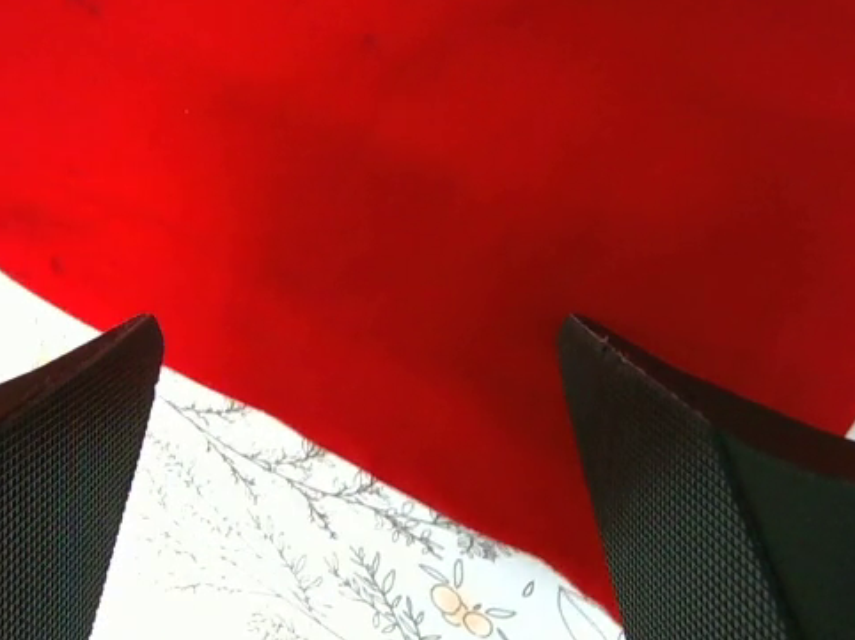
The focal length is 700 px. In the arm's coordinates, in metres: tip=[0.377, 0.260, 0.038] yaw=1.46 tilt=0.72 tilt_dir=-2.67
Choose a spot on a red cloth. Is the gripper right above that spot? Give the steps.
Red cloth: at (350, 91)
Where the gripper would land: (400, 294)
Offset right in the picture ≈ -0.012 m
Offset up in the picture ≈ 0.048 m
Picture right, in the arm's axes = (cos(yaw), sin(yaw)) = (cos(1.46), sin(1.46)) = (0.111, 0.994)
Picture up, in the arm's axes = (-sin(yaw), cos(yaw)) = (-0.994, 0.111)
Move = offset right × picture right + offset up × picture up = -0.012 × (0.111, 0.994) + 0.048 × (-0.994, 0.111) = (-0.049, -0.007) m
Target = tip + move = (0.377, 0.260) + (-0.049, -0.007) = (0.328, 0.253) m
Distance to move = √((-0.049)² + (-0.007)²) = 0.049 m
Lined up (within 0.02 m)? 0.049 ≥ 0.02, so no
